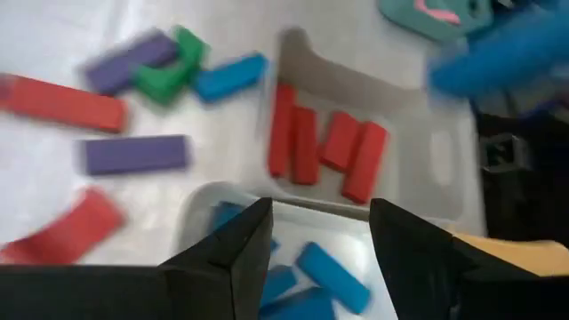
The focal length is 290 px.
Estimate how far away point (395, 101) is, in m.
0.308
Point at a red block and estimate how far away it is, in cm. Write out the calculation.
Pixel: (324, 151)
Edge pixels: (325, 136), (354, 146)
Size in pixels = √((354 − 325)² + (146 − 136)²) = 31 px
True size ≈ 3.2 cm
Distance from the camera = focal length × true size / size in pixels = 290 × 3.2 / 31 = 29.9 cm
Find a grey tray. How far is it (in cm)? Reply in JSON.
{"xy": [427, 160], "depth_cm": 29.4}
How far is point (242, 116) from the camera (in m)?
0.277
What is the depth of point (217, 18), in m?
0.293
